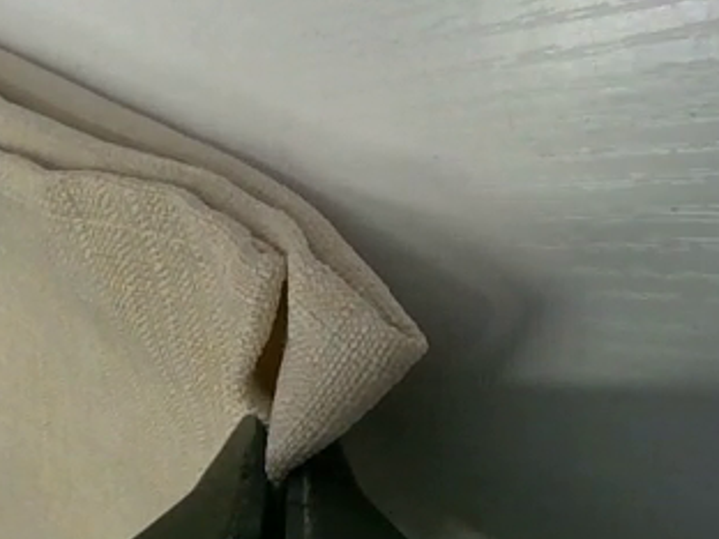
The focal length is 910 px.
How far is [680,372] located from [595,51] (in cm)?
3.7

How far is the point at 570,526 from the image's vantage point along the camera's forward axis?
0.123m

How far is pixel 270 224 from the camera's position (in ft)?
0.453

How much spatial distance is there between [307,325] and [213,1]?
2.18 inches

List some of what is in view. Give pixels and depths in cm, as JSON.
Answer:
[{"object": "napkin", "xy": [63, 312], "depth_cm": 19.2}]

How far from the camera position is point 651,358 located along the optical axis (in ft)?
0.348

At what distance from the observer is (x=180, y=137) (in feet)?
0.515

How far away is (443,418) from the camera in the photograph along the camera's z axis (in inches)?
5.29

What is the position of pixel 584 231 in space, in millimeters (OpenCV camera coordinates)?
(26, -4, 107)

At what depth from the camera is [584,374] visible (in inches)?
4.47

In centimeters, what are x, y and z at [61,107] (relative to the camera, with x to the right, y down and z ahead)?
(-5.9, -3.2, 17.8)

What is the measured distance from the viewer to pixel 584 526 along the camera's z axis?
0.121 metres

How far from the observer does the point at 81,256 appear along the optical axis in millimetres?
174

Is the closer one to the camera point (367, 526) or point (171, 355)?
point (367, 526)

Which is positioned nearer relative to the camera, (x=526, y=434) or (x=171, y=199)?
(x=526, y=434)

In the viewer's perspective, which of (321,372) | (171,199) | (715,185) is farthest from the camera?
(171,199)

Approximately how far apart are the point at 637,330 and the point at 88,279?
0.110m

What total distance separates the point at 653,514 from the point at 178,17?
0.346 ft
